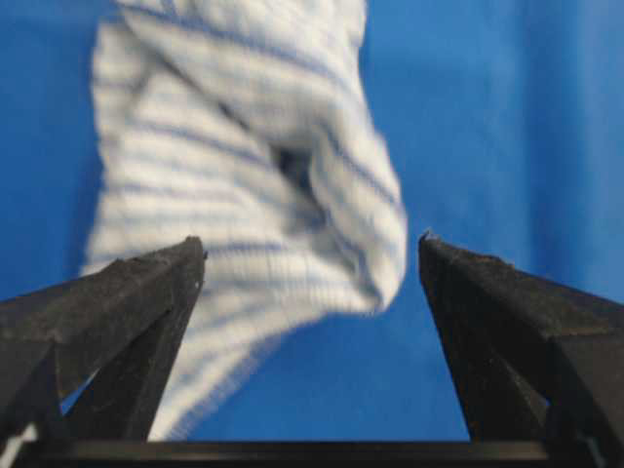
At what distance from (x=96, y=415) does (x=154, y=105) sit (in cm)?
16.4

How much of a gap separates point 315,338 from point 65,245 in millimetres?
109

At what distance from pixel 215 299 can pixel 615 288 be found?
16.7 centimetres

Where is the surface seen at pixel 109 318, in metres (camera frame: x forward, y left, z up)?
(0.108, 0.033, -0.015)

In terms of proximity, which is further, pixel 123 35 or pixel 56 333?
pixel 123 35

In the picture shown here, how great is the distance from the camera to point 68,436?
97mm

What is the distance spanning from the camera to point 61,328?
0.322 feet

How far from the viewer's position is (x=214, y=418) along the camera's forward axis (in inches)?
9.67

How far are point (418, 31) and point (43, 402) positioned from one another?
0.806 feet

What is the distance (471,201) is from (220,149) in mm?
110

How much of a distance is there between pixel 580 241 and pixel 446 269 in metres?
0.15

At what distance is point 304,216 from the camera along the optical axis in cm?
26.0

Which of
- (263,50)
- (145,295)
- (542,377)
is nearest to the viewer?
(542,377)

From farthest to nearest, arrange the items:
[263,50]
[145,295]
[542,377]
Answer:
[263,50] > [145,295] > [542,377]

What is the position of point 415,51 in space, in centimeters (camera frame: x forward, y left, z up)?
(28.4, -5.3, 8.2)

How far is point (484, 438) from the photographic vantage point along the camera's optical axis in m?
0.12

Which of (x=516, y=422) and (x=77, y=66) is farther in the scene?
(x=77, y=66)

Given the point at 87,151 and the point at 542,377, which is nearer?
the point at 542,377

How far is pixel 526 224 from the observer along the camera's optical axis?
0.873 ft

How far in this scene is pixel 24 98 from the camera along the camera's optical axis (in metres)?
0.27

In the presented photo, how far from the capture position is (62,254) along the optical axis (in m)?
0.25

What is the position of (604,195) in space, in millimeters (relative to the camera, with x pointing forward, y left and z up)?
(270, -132, 15)

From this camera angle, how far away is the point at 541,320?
98 millimetres
